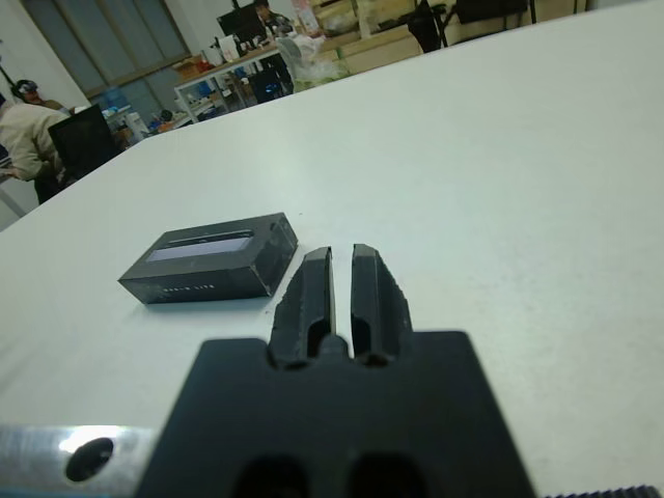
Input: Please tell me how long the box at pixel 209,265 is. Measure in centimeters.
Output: At full length, the box at pixel 209,265 measures close to 12.3 cm.
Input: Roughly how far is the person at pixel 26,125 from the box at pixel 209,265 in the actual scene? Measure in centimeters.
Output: The segment joining the person at pixel 26,125 and the box at pixel 209,265 has a length of 224.4 cm.
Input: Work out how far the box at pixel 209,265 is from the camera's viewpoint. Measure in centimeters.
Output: The distance between the lens and the box at pixel 209,265 is 18.7 cm.
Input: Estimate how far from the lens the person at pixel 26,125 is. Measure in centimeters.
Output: From the lens, the person at pixel 26,125 is about 157.0 cm away.
